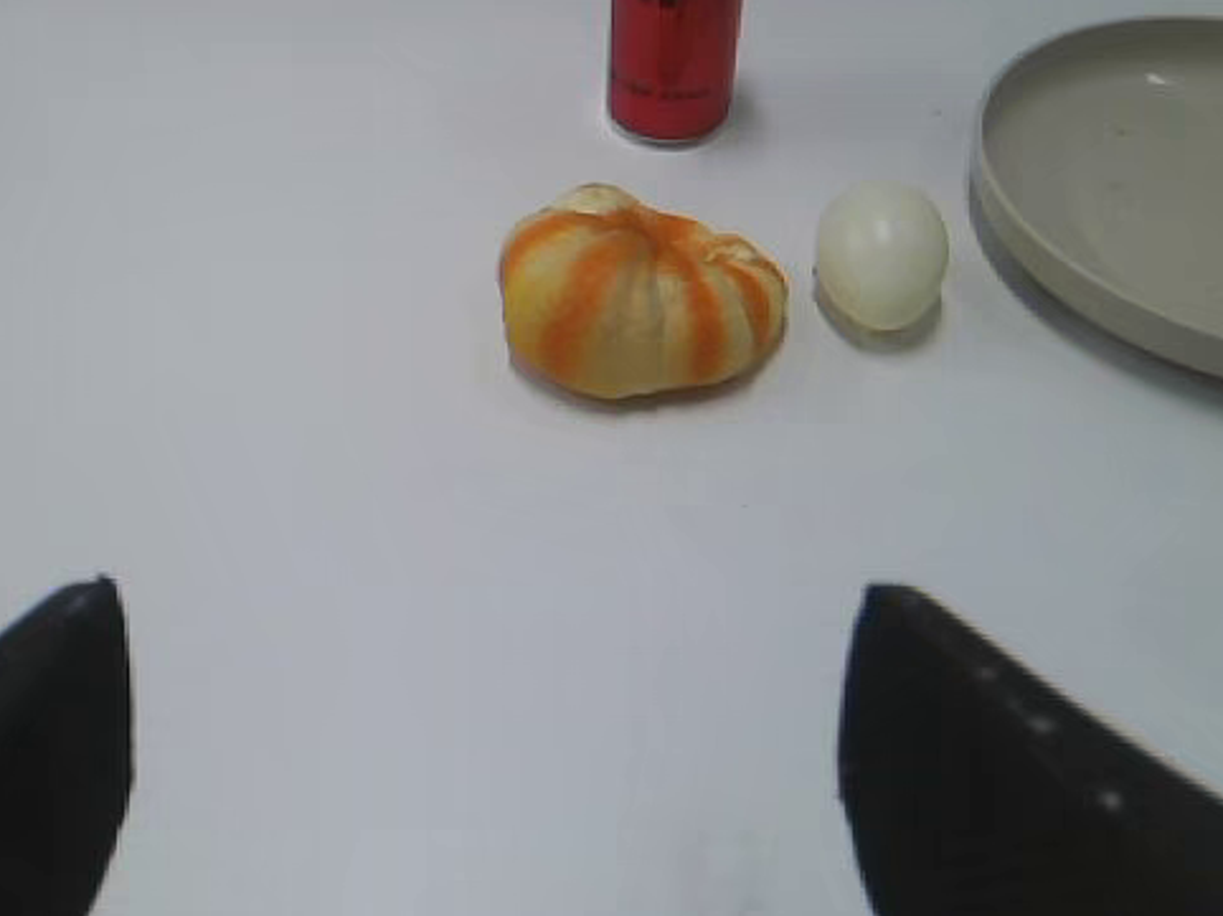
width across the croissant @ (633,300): 10 cm
